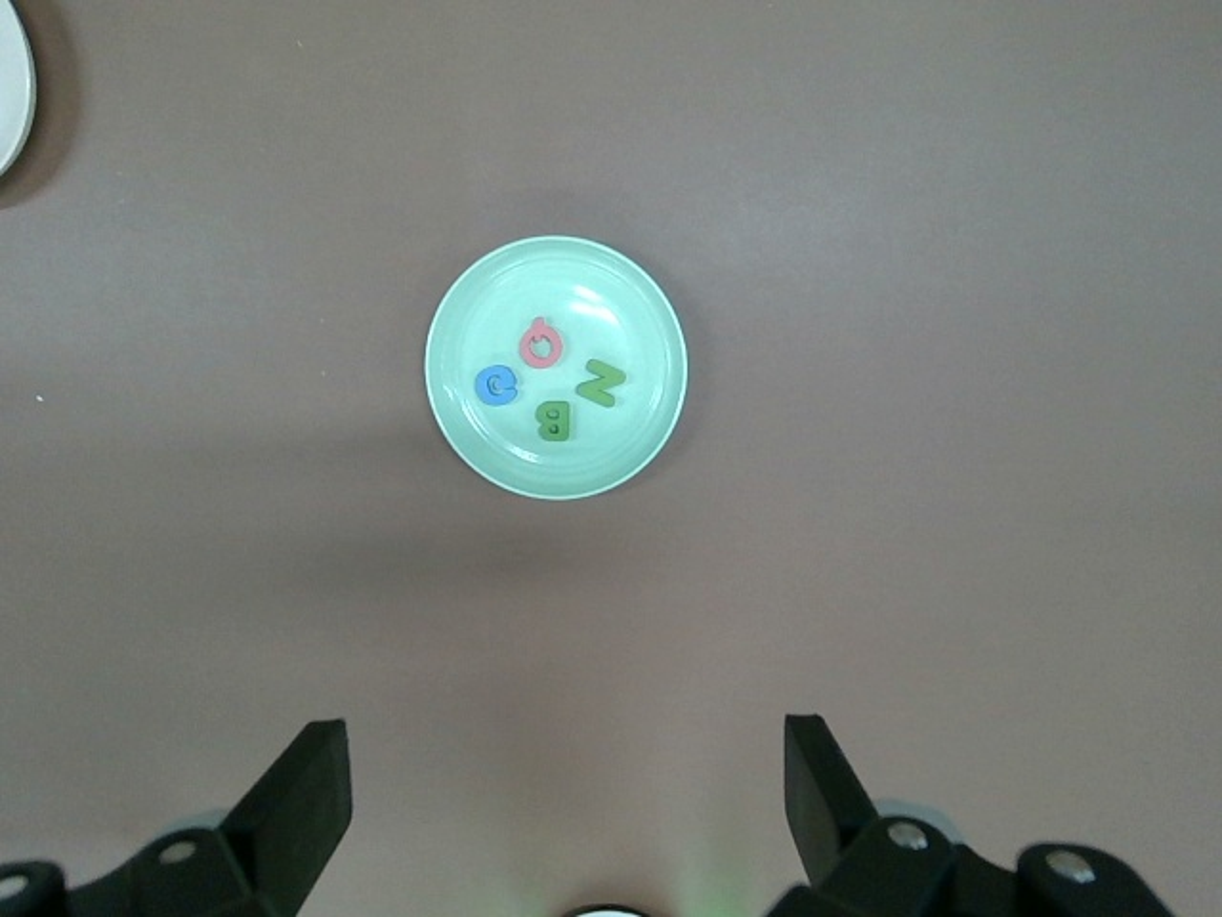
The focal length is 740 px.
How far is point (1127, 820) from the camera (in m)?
0.644
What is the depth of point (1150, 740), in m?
0.629
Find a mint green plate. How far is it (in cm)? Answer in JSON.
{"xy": [558, 352], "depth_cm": 57.7}
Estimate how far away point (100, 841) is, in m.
0.674
